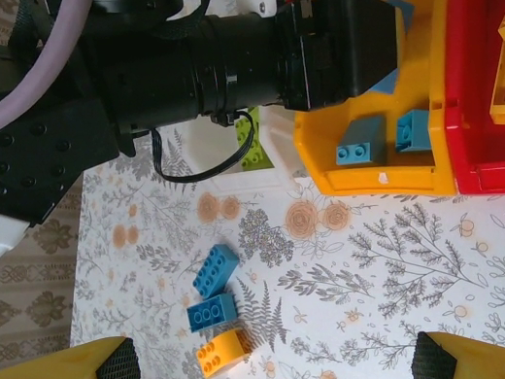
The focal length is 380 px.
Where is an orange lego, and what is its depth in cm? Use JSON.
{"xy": [223, 353], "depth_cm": 41.1}
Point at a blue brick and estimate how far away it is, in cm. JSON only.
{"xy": [217, 310], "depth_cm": 44.9}
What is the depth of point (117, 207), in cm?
63.5
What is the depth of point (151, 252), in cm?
56.7
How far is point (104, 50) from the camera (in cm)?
19.3
